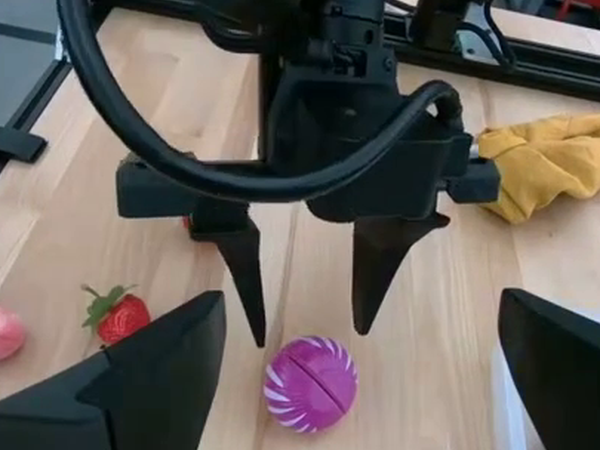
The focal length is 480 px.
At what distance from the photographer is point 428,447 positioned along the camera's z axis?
292 millimetres

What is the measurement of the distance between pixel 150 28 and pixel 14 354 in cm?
36.3

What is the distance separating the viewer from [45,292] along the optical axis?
1.043ft

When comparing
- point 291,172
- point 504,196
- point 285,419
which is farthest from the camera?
point 504,196

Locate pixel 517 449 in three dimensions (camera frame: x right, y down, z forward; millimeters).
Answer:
(139, 143, 298)

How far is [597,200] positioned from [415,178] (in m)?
0.379

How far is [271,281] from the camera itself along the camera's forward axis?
34.8 cm

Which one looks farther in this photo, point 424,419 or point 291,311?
point 291,311

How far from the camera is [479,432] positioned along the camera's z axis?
301 millimetres

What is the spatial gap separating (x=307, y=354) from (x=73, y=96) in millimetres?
323

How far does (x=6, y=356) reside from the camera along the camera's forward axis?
283 mm

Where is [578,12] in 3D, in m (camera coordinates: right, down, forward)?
(1.386, -1.057, 2.332)

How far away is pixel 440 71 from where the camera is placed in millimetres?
548

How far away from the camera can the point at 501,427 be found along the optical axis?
1.003 ft

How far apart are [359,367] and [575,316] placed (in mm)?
244

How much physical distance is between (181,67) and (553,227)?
1.264 ft

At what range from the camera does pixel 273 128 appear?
0.640 ft

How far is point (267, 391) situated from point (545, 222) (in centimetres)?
30.3

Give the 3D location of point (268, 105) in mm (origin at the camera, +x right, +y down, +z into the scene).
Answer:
(-13, -52, 210)

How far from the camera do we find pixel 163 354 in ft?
0.242

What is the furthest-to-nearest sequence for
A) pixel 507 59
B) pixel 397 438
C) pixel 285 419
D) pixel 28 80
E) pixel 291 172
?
pixel 28 80
pixel 507 59
pixel 397 438
pixel 285 419
pixel 291 172

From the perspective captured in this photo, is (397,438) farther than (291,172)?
Yes

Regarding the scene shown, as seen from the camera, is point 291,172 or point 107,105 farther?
point 291,172
